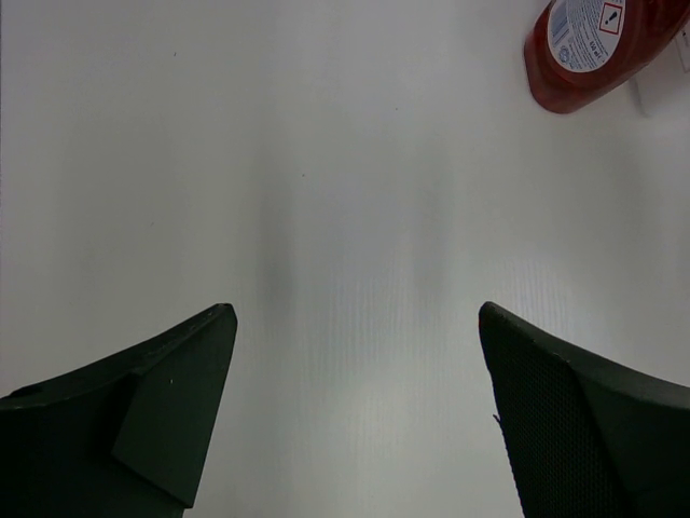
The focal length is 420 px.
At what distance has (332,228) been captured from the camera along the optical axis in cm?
35.4

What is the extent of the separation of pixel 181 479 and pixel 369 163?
0.953ft

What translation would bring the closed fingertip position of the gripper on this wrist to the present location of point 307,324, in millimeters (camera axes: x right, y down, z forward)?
(-37, 35, 202)

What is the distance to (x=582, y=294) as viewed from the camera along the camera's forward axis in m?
0.35

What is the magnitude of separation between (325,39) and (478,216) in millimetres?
201

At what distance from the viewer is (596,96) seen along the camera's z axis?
12.22 inches

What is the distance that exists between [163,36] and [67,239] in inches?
7.67

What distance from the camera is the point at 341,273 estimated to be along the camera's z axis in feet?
1.16

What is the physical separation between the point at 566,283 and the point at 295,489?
0.28 m

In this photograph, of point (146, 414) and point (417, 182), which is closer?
point (146, 414)

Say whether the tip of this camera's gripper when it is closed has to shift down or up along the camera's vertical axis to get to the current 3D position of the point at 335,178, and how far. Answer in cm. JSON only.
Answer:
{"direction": "up", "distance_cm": 8.7}

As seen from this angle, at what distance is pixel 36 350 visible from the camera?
1.164 ft

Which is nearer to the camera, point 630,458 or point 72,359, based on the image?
point 630,458

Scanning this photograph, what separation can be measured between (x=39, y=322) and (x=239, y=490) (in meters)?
0.22

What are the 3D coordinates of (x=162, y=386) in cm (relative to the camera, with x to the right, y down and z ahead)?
(-4.3, 2.9, 9.6)

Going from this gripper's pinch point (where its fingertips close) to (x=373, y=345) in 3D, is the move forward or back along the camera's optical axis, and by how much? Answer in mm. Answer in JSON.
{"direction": "forward", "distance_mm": 200}

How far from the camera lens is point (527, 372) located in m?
0.11

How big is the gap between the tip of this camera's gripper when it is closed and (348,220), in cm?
21.1

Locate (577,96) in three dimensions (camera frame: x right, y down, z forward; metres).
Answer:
(0.171, -0.123, 0.315)

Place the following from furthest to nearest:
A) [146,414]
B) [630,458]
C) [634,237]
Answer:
[634,237] > [146,414] > [630,458]

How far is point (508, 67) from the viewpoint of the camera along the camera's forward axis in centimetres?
35.7

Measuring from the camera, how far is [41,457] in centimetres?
6.1

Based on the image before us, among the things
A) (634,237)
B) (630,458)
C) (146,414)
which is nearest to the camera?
(630,458)

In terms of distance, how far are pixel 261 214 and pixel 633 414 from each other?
1.052 ft

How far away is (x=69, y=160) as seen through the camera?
36.1 centimetres

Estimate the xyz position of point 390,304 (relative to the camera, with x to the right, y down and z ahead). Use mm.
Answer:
(33, 37, 351)
